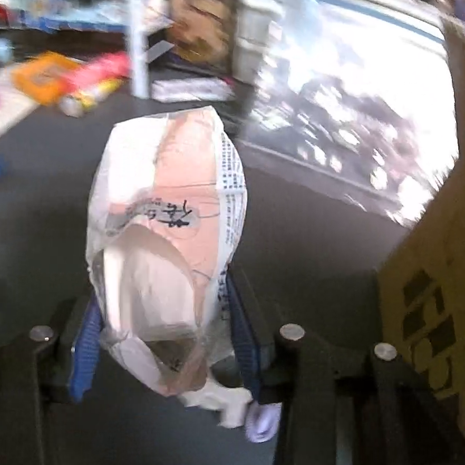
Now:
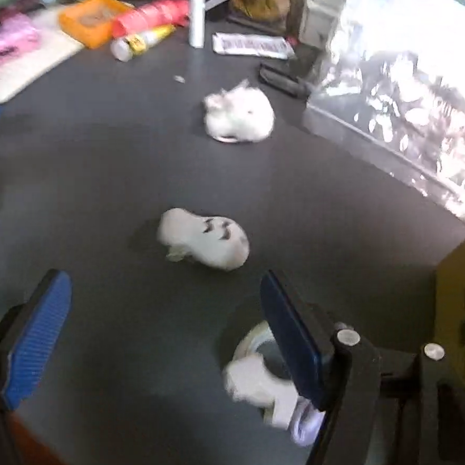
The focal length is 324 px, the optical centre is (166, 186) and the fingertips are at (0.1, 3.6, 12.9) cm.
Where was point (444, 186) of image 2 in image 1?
[380, 197]
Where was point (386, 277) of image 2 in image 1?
[332, 286]
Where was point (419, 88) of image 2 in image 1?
[347, 110]
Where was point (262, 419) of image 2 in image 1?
[215, 421]
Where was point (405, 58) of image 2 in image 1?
[332, 83]
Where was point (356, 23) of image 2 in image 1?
[281, 58]
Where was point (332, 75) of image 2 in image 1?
[265, 110]
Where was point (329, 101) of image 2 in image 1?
[263, 135]
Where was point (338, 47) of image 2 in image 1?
[266, 82]
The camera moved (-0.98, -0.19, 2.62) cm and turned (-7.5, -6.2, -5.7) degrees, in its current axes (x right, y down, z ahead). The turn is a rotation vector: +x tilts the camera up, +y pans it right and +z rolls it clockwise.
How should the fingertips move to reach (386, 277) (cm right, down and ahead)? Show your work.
Same point in image 1: (332, 286)
Lens distortion: too large to triangulate
Estimated depth ~ 15.4 cm
Right of the camera ~ 13.1 cm
Down from the camera ~ 5.4 cm
Offset = (right, down, depth) - fingertips = (13.1, 5.4, 15.4) - (0.1, 3.6, 12.9) = (13.0, 1.8, 2.5) cm
Would the fingertips close on that exact spot? no
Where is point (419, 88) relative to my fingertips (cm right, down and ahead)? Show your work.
Same point in image 1: (347, 110)
Lens distortion: too large to triangulate
Estimated depth ~ 18.5 cm
Right of the camera ~ 19.7 cm
Down from the camera ~ -7.7 cm
Offset = (right, down, depth) - fingertips = (19.7, -7.7, 18.5) - (0.1, 3.6, 12.9) = (19.6, -11.3, 5.6) cm
Would the fingertips close on that exact spot? no
